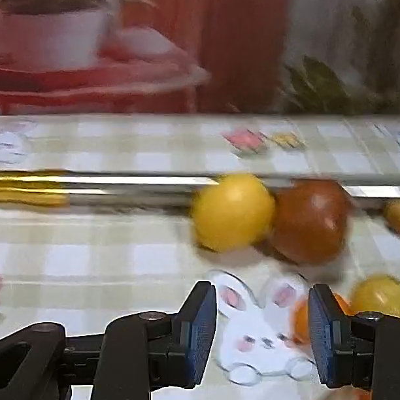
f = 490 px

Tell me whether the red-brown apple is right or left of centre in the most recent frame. right
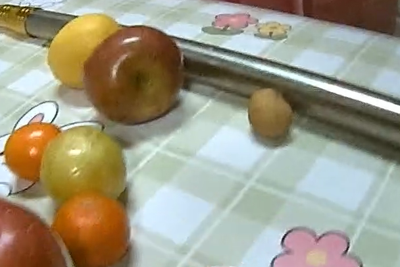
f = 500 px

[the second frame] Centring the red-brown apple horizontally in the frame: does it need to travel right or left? right
